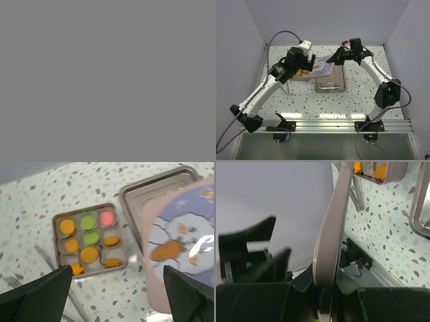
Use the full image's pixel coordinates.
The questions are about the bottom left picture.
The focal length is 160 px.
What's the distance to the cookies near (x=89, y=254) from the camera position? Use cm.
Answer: 42.7 cm
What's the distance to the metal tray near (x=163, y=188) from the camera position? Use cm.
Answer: 49.6 cm
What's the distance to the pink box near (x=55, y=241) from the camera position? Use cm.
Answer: 42.9 cm
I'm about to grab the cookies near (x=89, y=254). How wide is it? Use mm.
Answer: 52 mm
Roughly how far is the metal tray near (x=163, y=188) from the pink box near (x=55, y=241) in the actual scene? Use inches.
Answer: 14.2 in
